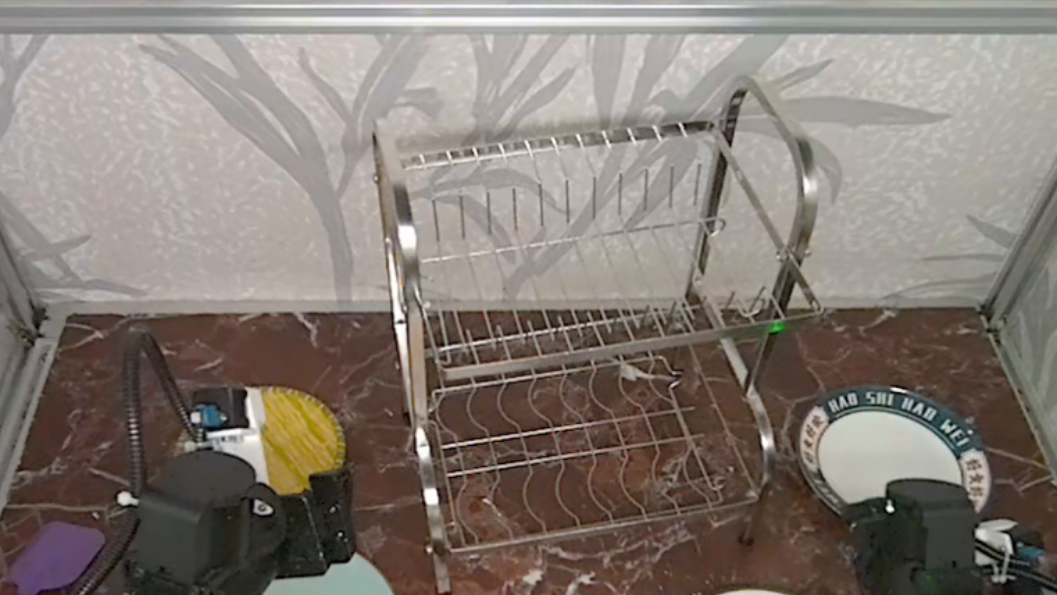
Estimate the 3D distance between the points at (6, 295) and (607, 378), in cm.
73.2
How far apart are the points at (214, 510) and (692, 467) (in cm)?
60.4
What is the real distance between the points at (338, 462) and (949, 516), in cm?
58.9
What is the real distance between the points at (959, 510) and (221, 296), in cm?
88.2
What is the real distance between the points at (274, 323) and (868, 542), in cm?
71.6
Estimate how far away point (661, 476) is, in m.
1.088
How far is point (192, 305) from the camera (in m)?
1.275
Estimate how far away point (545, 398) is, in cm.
116.3
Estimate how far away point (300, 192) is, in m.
1.159
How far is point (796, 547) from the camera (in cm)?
103.4
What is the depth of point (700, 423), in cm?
109.6
